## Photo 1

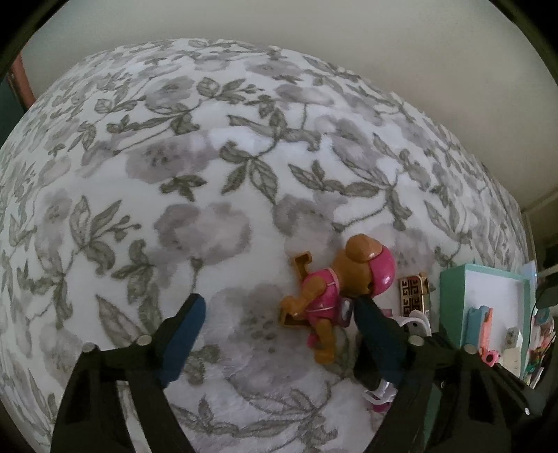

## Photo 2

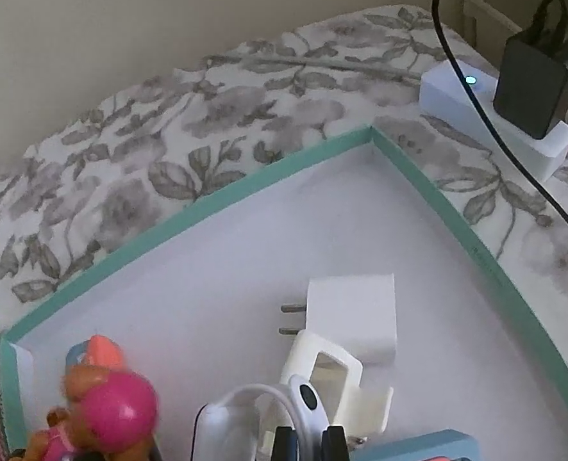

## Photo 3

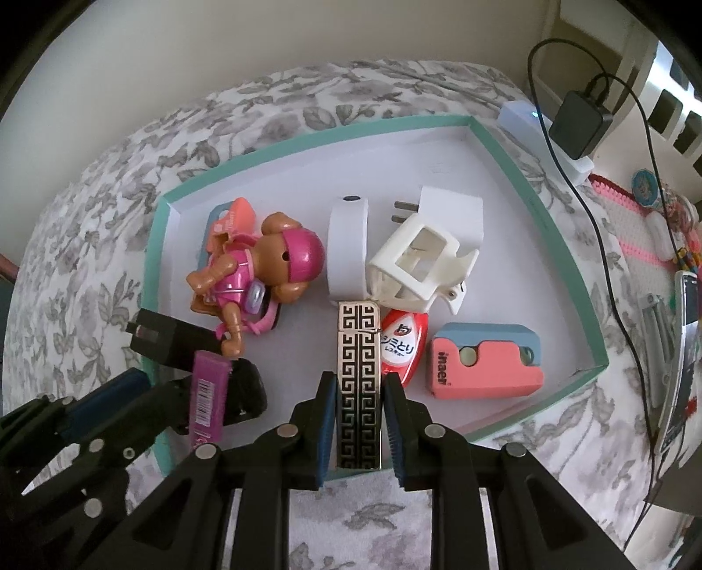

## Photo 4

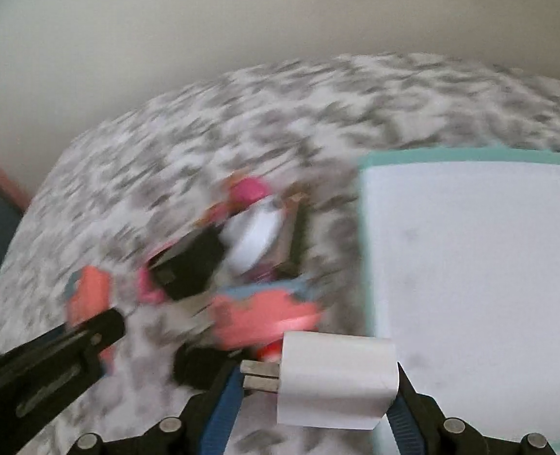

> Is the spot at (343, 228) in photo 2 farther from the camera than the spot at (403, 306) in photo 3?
yes
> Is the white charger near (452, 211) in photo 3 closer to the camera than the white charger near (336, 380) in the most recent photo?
no
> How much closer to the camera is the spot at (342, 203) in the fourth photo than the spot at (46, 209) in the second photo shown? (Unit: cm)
7.9
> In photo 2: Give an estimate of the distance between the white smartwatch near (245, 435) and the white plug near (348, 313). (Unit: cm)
7.4
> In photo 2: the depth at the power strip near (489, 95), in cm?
25.2
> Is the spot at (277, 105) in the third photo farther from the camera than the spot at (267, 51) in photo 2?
no
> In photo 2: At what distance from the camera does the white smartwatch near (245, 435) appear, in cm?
13.4
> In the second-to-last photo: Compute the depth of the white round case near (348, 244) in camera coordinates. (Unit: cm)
12.9
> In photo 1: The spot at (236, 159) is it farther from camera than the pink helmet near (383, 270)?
yes
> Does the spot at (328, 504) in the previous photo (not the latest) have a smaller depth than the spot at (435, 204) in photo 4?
yes
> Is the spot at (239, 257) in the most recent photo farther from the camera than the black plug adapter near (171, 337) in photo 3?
yes
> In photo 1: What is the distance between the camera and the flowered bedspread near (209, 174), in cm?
15.2
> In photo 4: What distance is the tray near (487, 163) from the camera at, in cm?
21.5
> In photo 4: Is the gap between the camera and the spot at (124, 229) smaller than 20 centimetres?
no
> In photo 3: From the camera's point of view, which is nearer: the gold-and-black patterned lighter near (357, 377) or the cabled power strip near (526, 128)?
gold-and-black patterned lighter
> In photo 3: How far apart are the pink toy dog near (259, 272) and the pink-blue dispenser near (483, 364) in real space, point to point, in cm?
12.8
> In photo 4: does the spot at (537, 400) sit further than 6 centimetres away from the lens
yes
